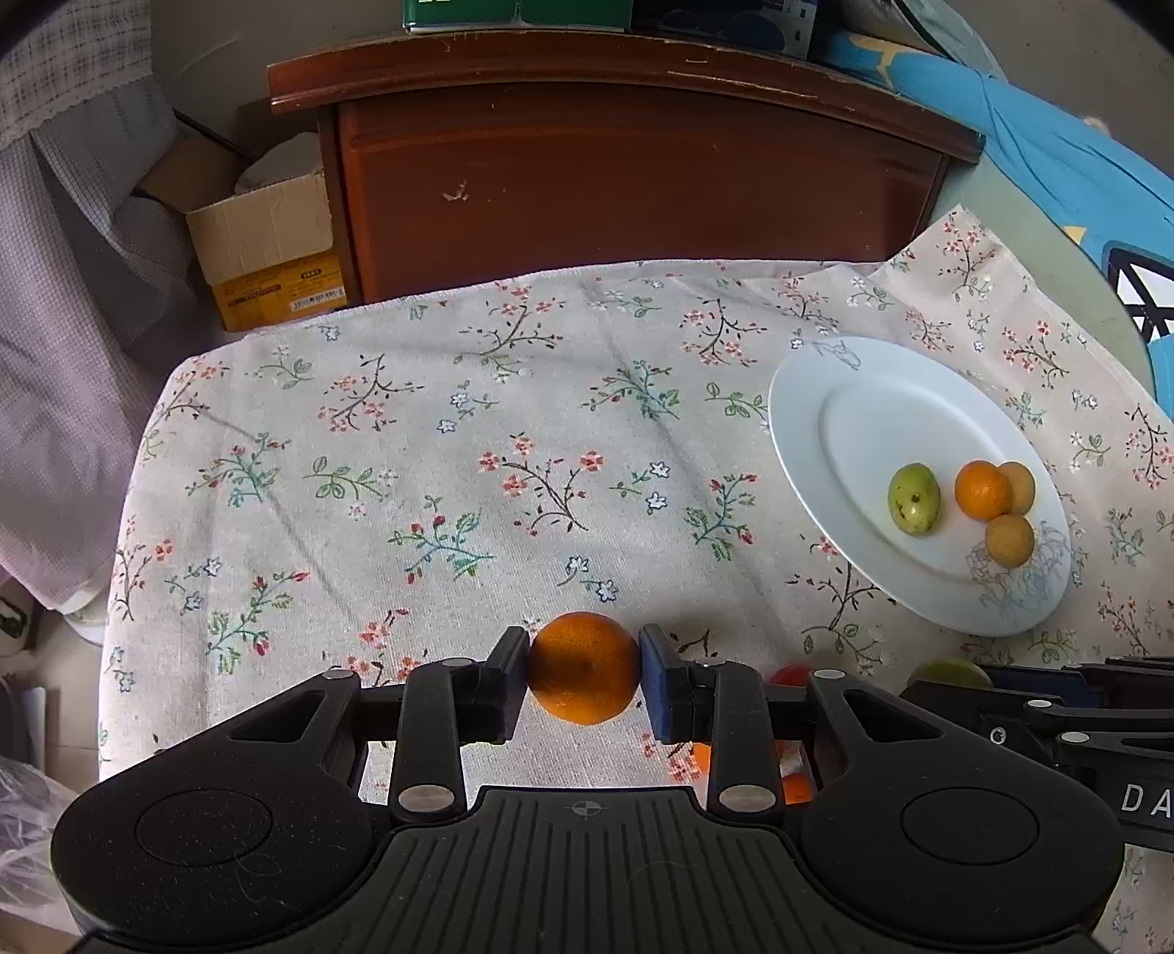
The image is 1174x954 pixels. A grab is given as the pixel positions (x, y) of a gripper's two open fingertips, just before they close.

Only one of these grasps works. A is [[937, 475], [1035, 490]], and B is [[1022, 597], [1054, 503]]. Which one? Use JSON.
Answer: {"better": "A", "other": "slips"}

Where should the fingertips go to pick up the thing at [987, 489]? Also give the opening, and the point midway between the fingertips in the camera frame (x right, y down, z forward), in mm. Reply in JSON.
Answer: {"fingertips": [[993, 459], [1020, 578]], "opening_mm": 83, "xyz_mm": [224, 4, 231]}

